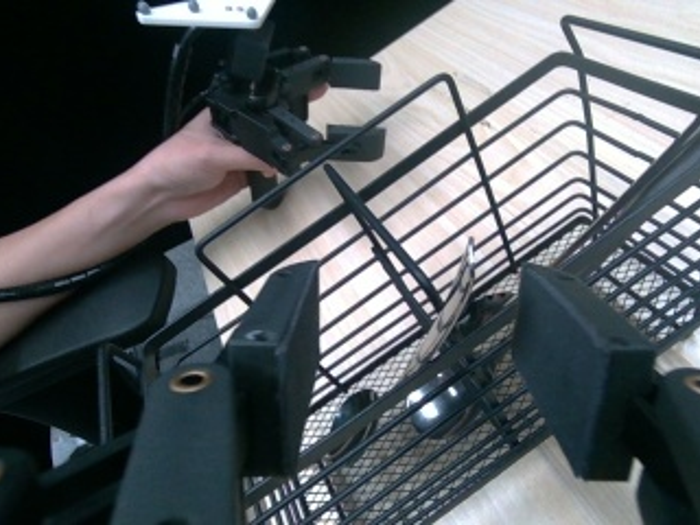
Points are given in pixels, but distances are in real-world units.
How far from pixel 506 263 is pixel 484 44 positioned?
267 mm

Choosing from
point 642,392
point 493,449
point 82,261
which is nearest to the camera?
point 642,392

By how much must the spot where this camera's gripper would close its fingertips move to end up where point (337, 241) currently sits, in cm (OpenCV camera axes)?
(-2.3, -2.5, 25.6)

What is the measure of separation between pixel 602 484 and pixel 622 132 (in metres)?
0.22

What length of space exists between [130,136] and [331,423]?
1012 millimetres

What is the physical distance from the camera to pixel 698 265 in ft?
0.60

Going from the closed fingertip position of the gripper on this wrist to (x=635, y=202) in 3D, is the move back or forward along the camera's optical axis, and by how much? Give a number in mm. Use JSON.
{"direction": "forward", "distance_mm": 27}

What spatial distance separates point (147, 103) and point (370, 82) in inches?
31.92

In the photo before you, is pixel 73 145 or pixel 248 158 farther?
pixel 73 145

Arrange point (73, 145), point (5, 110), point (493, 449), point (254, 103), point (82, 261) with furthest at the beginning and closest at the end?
1. point (73, 145)
2. point (5, 110)
3. point (82, 261)
4. point (254, 103)
5. point (493, 449)

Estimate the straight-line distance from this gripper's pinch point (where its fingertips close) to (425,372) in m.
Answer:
0.03

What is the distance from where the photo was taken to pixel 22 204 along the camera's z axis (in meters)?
1.09

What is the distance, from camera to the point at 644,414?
0.212ft

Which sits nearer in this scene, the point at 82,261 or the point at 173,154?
the point at 173,154

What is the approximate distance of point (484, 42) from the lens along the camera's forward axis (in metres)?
0.44

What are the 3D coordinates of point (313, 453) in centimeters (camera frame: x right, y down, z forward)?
(-1.0, 5.2, 12.8)

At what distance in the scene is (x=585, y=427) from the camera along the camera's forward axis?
7.3 centimetres

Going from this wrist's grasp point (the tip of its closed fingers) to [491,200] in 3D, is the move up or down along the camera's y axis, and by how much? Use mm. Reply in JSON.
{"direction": "up", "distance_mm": 36}

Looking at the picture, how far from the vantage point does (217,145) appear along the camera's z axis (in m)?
0.35

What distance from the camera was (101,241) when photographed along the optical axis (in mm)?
381

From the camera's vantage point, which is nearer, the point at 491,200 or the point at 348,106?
the point at 491,200

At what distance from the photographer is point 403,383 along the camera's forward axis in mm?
128

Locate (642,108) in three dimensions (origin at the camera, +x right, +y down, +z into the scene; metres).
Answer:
(0.198, -0.105, 0.312)

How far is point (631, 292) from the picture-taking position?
0.746ft

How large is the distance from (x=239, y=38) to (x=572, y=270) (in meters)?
0.28

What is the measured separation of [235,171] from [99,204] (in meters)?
0.10

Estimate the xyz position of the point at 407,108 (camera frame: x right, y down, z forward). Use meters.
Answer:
(0.053, -0.141, 0.431)
